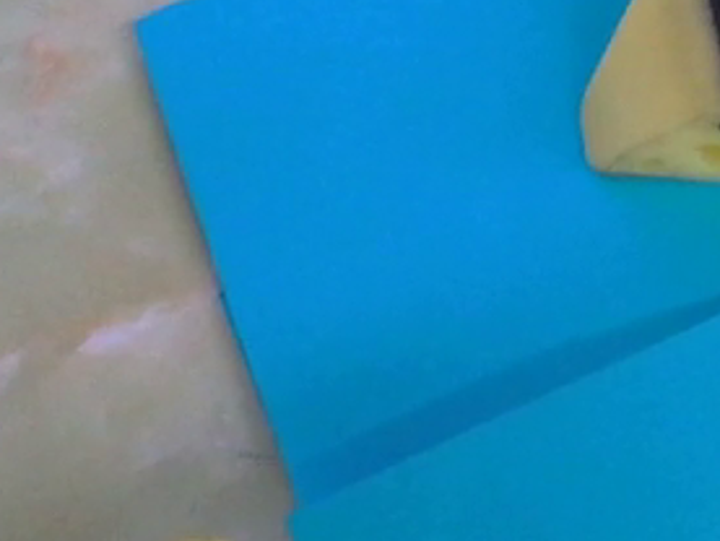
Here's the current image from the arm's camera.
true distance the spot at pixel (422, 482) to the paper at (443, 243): 0.041 m.
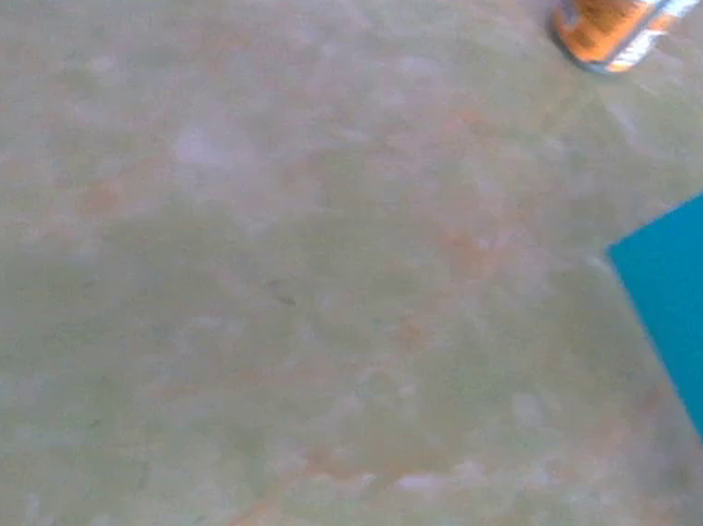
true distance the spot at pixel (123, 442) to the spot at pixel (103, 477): 0.012 m.
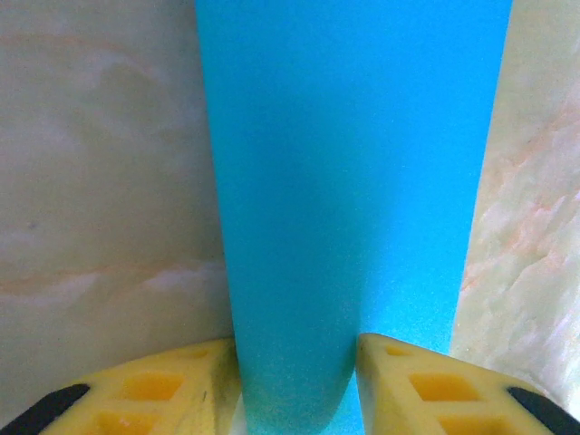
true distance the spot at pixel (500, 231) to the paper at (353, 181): 0.087 m.
